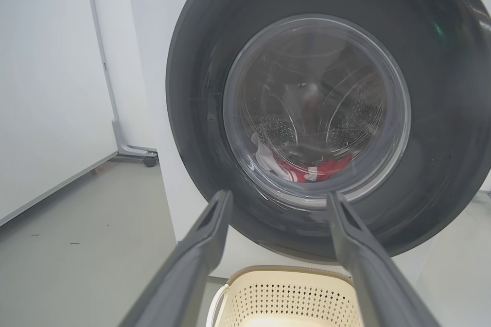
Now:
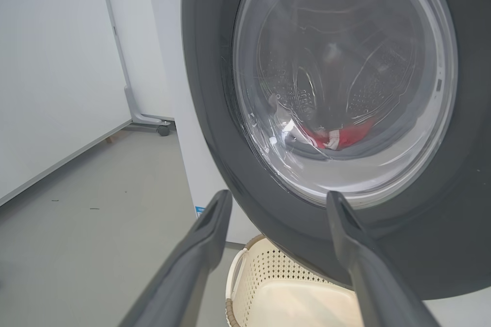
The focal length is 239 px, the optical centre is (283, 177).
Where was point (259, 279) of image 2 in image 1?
[241, 316]
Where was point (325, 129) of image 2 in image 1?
[305, 162]
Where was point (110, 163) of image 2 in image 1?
[94, 195]
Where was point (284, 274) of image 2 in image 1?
[268, 309]
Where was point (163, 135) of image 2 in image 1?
[148, 166]
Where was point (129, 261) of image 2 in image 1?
[108, 299]
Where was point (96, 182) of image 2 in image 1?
[78, 216]
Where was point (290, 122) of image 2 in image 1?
[271, 158]
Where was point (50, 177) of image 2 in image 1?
[31, 210]
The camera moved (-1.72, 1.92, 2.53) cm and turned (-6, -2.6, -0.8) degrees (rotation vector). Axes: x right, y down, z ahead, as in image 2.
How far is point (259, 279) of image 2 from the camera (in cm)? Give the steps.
Same point in image 1: (241, 316)
Lens distortion: small
Corrected for the turn = (241, 316) rotated by (6, 2.6, 0.8) degrees = (252, 283)
Shift in x = 252 - 259 = -7 px, too small to triangulate
Depth ~ 54.2 cm
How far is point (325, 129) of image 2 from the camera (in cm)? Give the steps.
Same point in image 1: (305, 162)
Lens distortion: small
Corrected for the turn = (305, 162) rotated by (6, 2.6, 0.8) degrees = (317, 137)
Shift in x = 317 - 325 = -8 px, too small to triangulate
Depth ~ 47.1 cm
